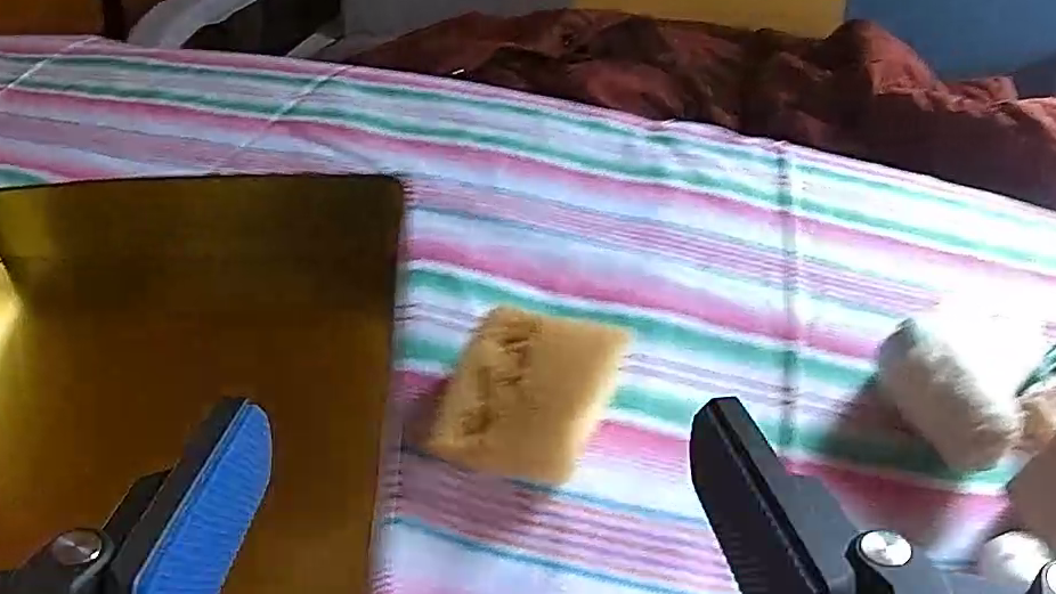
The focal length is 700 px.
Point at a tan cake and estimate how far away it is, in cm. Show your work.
Location: (527, 397)
Endpoints: (457, 365), (599, 421)
Span in pixels = √((599 - 457)² + (421 - 365)²) = 153 px
Physical span ≈ 6.0 cm
Distance = focal length × physical span / span in pixels = 700 × 6.0 / 153 = 27.5 cm
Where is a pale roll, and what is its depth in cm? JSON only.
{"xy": [950, 391], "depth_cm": 23.6}
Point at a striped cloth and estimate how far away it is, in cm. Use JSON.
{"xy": [608, 147], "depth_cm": 45.5}
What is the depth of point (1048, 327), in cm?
31.5
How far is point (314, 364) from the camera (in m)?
0.307
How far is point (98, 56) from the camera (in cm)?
60.8
